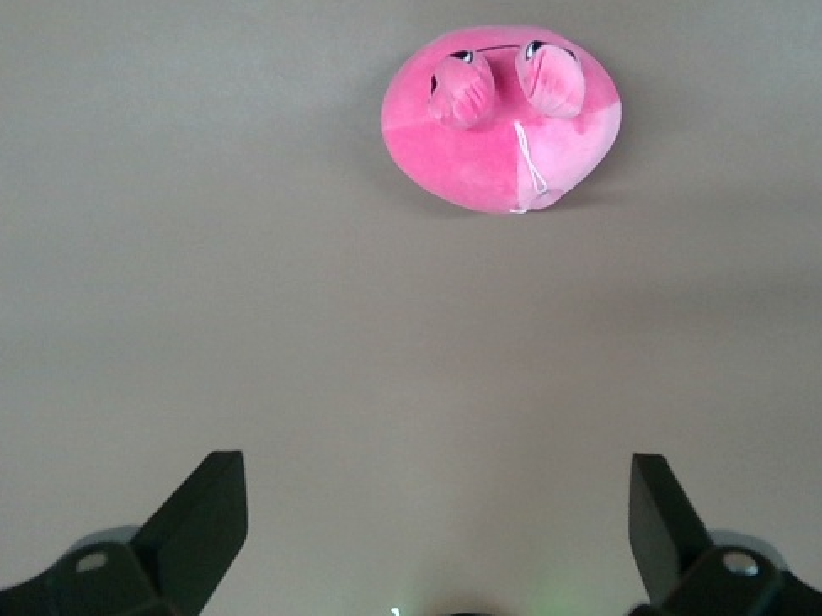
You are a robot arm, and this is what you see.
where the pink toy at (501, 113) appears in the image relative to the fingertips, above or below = above
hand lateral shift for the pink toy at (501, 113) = 1.0 in right
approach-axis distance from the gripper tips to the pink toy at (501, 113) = 11.9 in
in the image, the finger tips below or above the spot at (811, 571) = above
